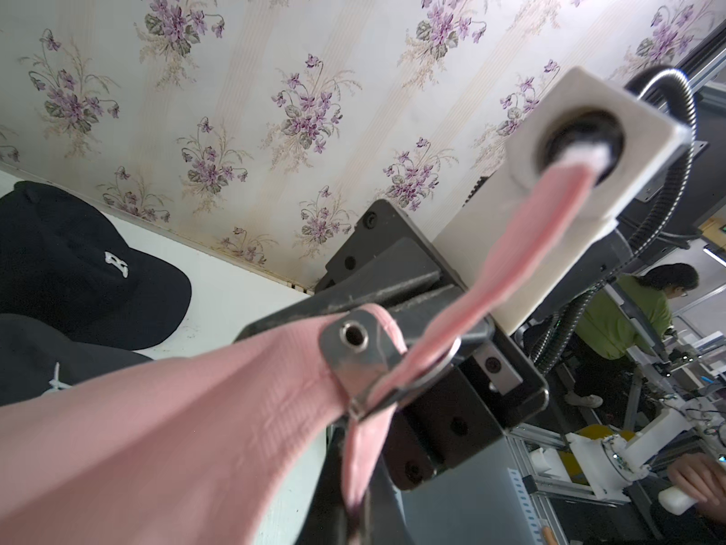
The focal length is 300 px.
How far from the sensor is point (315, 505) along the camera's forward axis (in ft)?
0.21

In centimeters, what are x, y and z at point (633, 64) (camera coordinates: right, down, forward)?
(46.7, -33.7, 53.7)

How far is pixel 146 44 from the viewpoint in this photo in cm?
43.8

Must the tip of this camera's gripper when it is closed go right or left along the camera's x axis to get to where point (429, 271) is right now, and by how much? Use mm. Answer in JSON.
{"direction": "right", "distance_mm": 27}

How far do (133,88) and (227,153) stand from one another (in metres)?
0.15

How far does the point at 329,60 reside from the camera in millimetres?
481

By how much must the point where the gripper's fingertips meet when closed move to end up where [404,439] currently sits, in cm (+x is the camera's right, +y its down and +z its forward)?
(1.9, 1.3, 2.8)

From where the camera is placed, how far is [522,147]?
101mm

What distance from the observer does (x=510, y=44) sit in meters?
0.49

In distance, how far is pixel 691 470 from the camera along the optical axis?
67.1 centimetres

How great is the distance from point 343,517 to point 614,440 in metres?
1.16

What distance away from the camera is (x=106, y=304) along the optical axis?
37.9 centimetres

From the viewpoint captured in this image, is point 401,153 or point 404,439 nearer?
point 404,439

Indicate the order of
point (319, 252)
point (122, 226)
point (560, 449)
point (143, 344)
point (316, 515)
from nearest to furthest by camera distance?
point (316, 515) → point (143, 344) → point (122, 226) → point (319, 252) → point (560, 449)

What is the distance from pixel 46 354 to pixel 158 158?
1.207 feet

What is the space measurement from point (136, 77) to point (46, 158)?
22.7cm

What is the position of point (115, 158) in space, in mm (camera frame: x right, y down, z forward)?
(-441, -190, 528)

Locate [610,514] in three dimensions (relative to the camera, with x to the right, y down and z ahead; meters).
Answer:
(0.688, 0.631, 0.878)

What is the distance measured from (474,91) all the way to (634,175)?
53.7cm

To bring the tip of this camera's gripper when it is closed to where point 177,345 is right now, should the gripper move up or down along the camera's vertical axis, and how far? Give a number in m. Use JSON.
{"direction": "down", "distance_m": 0.050}

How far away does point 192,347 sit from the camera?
0.45 meters

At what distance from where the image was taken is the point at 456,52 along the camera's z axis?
0.49m

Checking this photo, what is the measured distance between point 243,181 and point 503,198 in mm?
566

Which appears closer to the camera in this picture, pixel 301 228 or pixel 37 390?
pixel 37 390

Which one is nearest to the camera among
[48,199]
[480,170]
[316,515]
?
[316,515]

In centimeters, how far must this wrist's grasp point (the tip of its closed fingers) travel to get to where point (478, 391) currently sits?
5.7

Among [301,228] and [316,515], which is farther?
[301,228]
